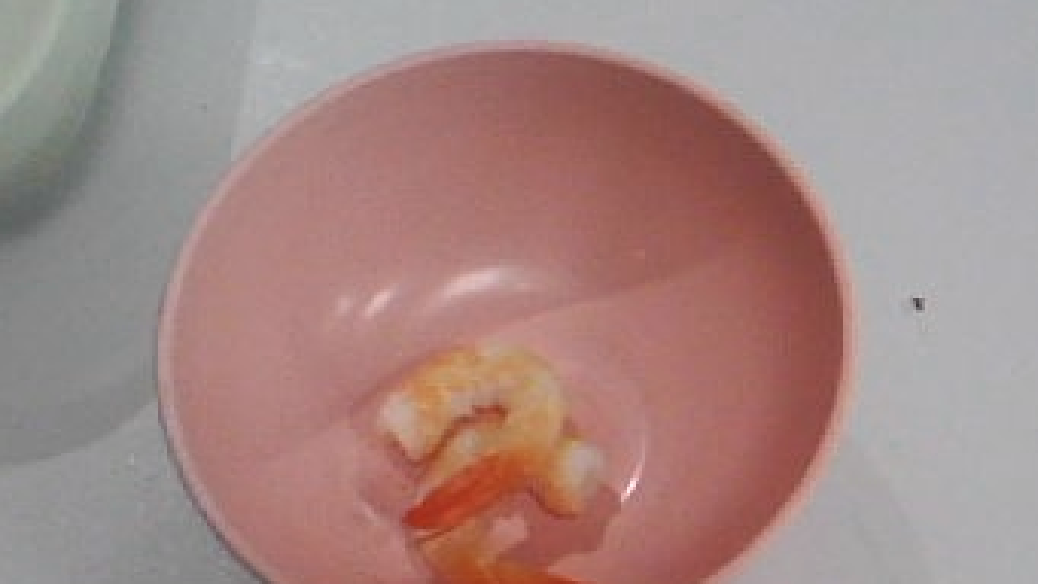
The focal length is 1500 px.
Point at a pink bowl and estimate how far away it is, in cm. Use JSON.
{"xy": [558, 202], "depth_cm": 33.6}
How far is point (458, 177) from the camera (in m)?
0.331
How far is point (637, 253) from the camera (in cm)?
33.8
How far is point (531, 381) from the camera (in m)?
0.328
